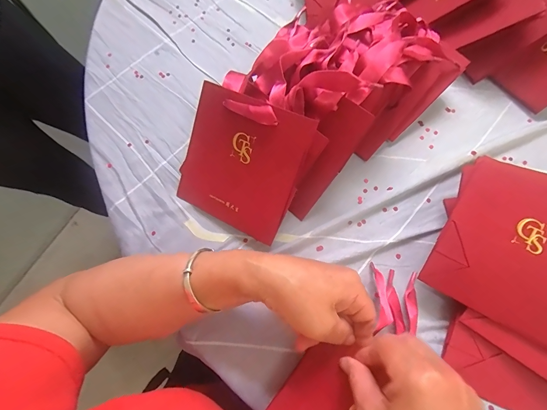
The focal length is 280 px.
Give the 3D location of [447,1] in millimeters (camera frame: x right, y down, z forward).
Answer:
(257, -298, 411)

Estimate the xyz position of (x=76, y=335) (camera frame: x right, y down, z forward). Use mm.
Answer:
(-171, 114, 255)

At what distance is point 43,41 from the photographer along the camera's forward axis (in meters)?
0.608

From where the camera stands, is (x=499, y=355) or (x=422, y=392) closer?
(x=422, y=392)

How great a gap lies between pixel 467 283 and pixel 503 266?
0.037 metres

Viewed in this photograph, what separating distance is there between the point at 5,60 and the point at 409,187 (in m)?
0.752

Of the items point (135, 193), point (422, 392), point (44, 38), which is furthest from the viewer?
point (44, 38)

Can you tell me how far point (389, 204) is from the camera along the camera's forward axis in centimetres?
33.2

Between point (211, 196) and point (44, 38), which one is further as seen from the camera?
point (44, 38)

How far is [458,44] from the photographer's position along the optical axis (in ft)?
1.289

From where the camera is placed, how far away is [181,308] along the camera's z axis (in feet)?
0.828

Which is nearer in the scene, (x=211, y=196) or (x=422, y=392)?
(x=422, y=392)

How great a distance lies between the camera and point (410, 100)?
0.347 metres

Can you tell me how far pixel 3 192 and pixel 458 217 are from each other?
89.9 centimetres

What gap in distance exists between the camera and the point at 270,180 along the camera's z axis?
1.002 feet

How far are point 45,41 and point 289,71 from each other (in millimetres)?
576

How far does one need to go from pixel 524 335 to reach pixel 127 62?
2.026ft

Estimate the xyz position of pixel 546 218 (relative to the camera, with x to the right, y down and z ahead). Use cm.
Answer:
(26.4, 1.3, 25.2)

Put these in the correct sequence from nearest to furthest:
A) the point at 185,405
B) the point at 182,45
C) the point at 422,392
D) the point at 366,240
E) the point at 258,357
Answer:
1. the point at 422,392
2. the point at 185,405
3. the point at 258,357
4. the point at 366,240
5. the point at 182,45

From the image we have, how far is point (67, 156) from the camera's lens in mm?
716

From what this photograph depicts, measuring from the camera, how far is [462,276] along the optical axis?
0.846 feet

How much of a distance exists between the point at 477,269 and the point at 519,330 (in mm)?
65

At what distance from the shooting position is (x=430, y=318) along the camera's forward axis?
10.99 inches
